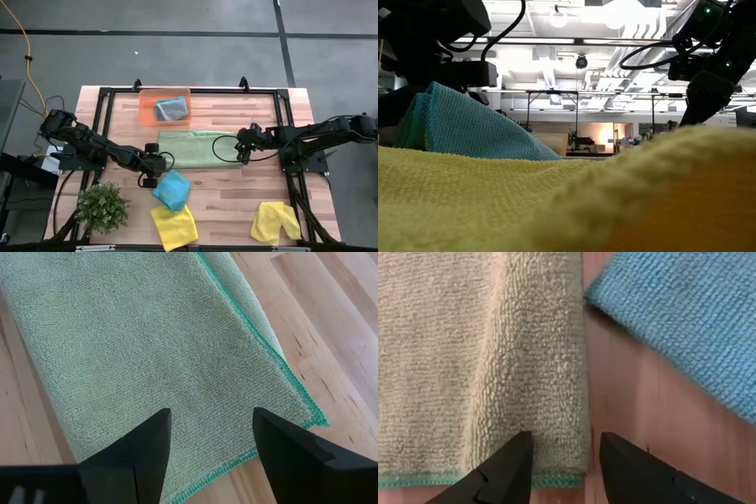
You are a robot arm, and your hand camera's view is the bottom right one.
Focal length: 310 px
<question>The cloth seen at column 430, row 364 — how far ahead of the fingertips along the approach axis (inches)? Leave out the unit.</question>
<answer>1.3</answer>
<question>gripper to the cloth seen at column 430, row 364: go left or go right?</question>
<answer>left</answer>
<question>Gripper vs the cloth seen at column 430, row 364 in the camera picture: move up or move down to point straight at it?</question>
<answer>up</answer>
